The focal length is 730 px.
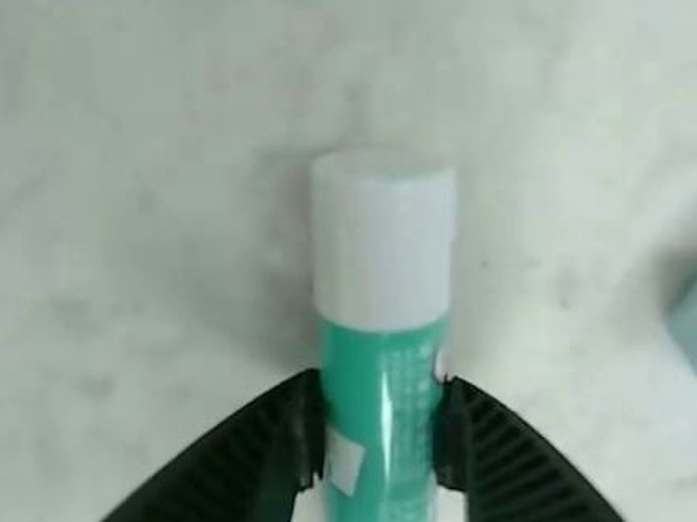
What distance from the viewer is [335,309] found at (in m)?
0.118

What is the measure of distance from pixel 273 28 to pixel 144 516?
75 millimetres

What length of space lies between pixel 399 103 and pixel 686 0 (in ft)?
0.160

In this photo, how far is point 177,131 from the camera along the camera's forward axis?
0.415 ft

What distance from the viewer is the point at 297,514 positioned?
0.160 meters

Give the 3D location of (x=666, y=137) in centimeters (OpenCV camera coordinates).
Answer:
(5.5, -2.1, 12.6)

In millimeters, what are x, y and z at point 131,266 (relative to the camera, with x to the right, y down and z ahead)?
(-39, 1, 134)

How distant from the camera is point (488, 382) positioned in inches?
5.68

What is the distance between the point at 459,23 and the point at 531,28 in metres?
0.012

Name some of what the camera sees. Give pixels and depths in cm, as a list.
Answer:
- glue stick (381, 312): 11.5 cm

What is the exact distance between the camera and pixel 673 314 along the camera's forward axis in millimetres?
137

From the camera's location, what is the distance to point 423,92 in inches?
4.81

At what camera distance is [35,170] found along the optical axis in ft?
0.427

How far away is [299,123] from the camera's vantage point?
12.4 centimetres

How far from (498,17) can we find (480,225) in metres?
0.035
